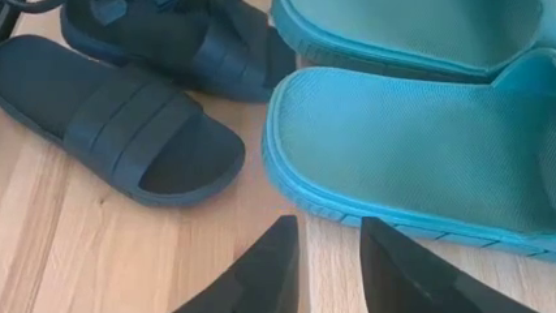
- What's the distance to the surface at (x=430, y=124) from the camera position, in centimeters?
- The surface at (x=430, y=124) sits about 21.0 centimeters away.
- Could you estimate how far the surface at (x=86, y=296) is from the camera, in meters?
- Maybe 0.318 meters.
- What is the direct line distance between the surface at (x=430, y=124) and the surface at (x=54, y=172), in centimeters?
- ~31.2 centimeters
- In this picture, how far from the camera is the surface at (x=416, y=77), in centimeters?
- It's roughly 23.2 centimeters from the lens.
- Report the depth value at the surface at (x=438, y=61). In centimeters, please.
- 22.8 centimeters or so.
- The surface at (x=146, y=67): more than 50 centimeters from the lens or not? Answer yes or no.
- No
